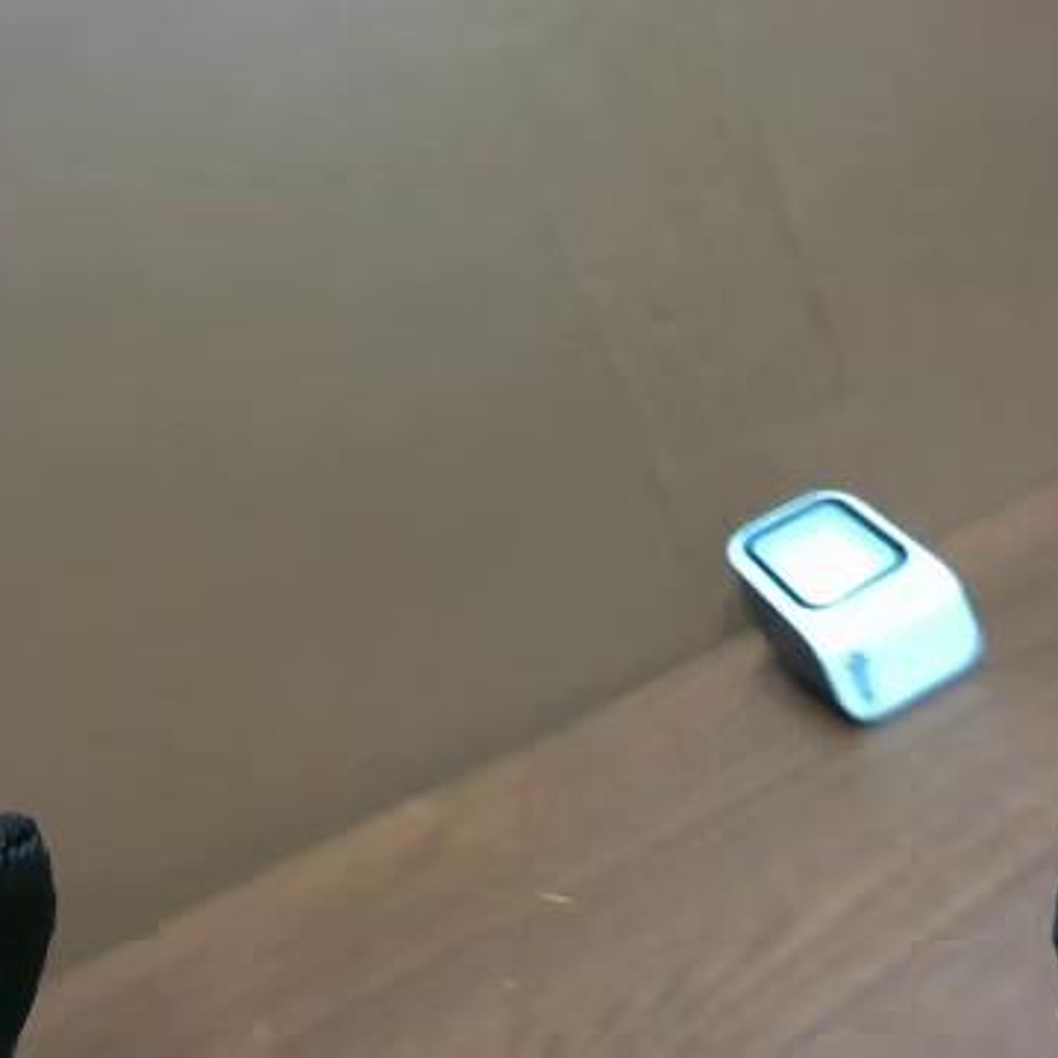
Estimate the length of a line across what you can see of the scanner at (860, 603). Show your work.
True size ≈ 14.1 cm
Endpoints: (802, 498), (914, 701)
Size in pixels = √((914 - 802)² + (701 - 498)²) = 232 px
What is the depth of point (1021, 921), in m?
0.092
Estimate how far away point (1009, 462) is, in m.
0.686
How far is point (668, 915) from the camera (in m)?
0.459
